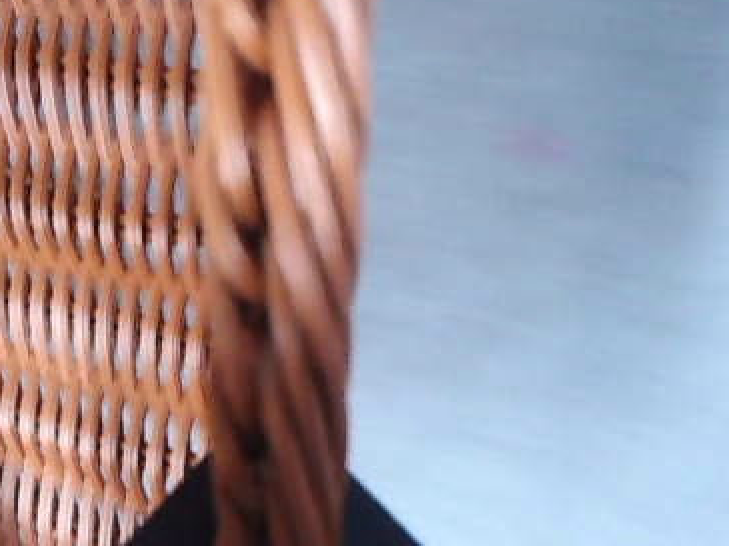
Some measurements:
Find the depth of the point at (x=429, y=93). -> It's about 296 mm away.
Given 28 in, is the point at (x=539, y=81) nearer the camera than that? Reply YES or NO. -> YES
